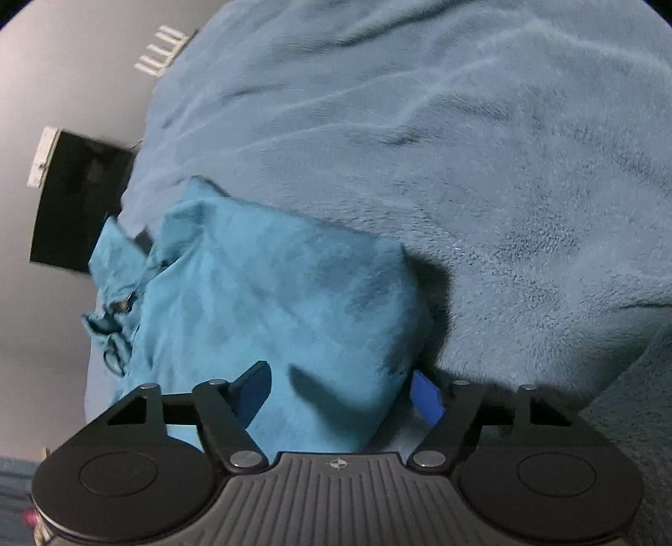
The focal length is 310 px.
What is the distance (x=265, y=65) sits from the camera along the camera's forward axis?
0.28 meters

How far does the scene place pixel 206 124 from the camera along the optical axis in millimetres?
359

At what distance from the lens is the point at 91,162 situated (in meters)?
1.21

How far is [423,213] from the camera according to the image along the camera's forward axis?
0.15 m

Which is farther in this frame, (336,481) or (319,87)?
(319,87)

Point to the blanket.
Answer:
[504, 167]

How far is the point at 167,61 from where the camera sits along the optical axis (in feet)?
3.99

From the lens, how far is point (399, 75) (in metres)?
0.17

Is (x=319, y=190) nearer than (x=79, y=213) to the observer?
Yes

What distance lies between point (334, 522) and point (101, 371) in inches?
36.80

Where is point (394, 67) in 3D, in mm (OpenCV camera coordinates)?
(40, -157, 175)

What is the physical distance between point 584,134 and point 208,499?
180mm

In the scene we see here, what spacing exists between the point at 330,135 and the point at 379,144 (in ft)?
0.15

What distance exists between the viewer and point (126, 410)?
6.9 centimetres

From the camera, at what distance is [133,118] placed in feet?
4.32

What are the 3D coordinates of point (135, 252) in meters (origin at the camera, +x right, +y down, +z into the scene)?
(-0.331, -0.064, 0.432)

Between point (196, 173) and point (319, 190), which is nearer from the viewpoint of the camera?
point (319, 190)

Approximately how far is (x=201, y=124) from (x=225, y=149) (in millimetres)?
132
